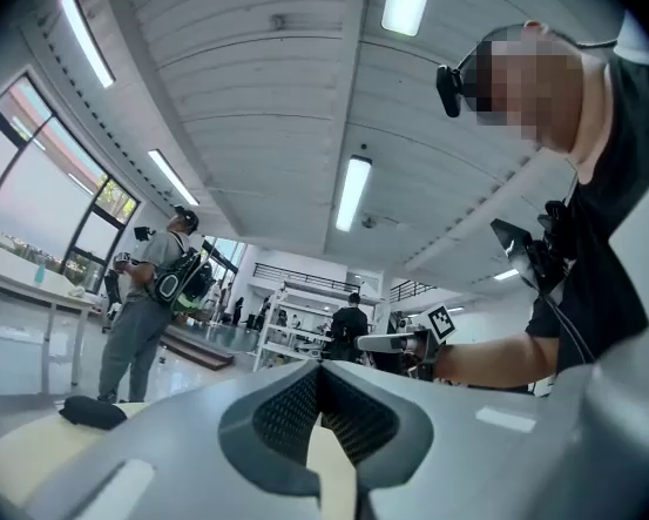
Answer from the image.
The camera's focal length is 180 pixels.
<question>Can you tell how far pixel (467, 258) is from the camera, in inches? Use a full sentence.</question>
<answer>The estimated depth of pixel (467, 258) from the camera is 117.1 inches.</answer>
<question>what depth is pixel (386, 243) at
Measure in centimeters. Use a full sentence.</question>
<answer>The camera sees pixel (386, 243) at a depth of 329.7 centimeters.</answer>
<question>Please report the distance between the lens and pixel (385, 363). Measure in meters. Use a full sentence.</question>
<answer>Along the camera's viewing axis, pixel (385, 363) is 0.288 meters out.</answer>
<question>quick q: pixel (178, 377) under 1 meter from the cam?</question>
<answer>no</answer>
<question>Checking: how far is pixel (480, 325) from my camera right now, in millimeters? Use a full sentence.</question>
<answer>In this image, the depth of pixel (480, 325) is roughly 3952 millimeters.</answer>
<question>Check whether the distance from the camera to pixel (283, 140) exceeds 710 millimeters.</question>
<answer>yes</answer>
